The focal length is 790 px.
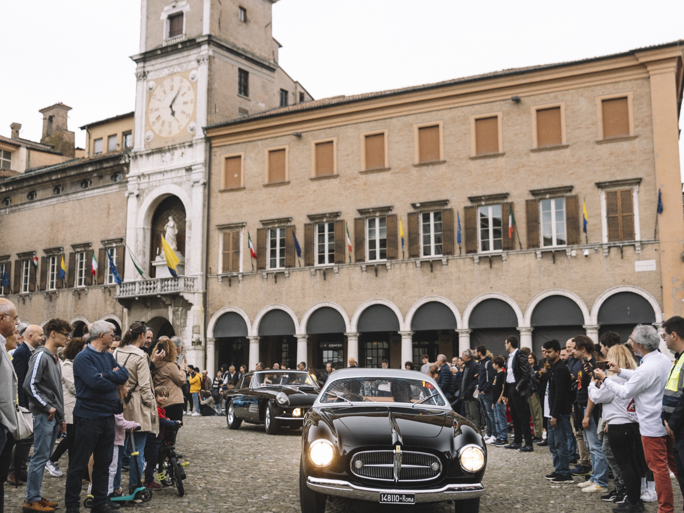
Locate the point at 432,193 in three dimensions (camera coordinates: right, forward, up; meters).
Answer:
(3.45, 29.94, 2.39)

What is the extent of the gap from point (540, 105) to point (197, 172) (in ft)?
50.9

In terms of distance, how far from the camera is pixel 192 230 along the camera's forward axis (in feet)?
115

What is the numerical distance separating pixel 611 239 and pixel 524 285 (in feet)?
10.9

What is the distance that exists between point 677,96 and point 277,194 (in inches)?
633

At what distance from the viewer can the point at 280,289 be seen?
107 feet

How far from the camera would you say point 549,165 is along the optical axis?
28065 mm

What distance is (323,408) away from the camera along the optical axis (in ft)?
28.9

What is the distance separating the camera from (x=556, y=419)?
10810 mm

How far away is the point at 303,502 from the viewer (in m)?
7.79

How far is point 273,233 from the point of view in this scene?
109ft

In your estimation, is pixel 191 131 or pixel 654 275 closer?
pixel 654 275

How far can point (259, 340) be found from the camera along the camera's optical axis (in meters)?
33.0

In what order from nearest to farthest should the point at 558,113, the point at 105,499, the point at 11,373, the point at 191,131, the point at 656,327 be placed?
the point at 11,373 < the point at 105,499 < the point at 656,327 < the point at 558,113 < the point at 191,131

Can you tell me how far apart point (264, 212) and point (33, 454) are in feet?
84.7

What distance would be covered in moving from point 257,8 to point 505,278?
2047 cm

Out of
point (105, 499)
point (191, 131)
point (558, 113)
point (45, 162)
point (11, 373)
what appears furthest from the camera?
point (45, 162)

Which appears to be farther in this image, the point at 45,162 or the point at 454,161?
the point at 45,162

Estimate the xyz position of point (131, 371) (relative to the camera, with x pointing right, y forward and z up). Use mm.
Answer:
(-2344, 8777, -1281)

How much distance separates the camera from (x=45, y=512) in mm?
8148

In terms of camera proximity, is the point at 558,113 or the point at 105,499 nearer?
the point at 105,499

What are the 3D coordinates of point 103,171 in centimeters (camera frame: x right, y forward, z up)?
(-1192, 3921, 423)

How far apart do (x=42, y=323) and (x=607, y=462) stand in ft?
123
